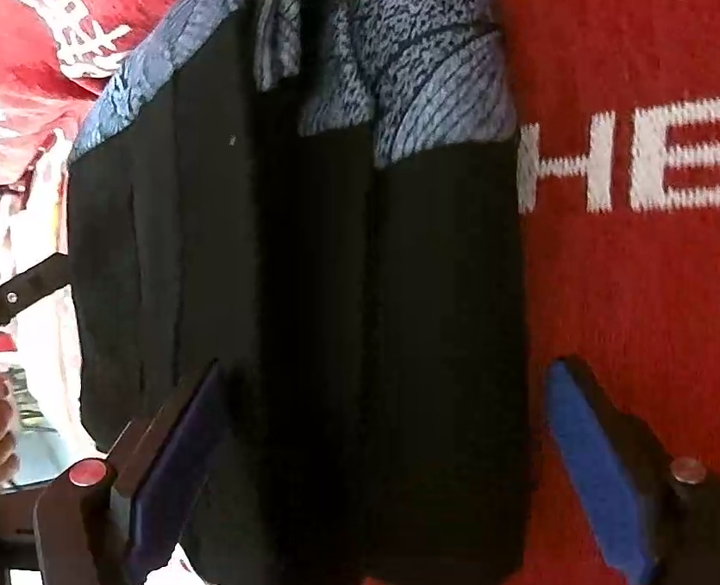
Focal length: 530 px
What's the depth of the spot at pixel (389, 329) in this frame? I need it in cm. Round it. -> It's about 12 centimetres away.
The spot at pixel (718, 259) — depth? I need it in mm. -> Roughly 97 millimetres.
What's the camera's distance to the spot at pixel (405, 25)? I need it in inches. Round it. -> The camera is 4 inches from the spot at pixel (405, 25).
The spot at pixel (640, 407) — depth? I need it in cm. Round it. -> I'd say 11 centimetres.
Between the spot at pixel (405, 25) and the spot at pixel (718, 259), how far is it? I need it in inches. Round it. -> They're about 4 inches apart.
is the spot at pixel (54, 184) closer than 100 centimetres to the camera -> yes
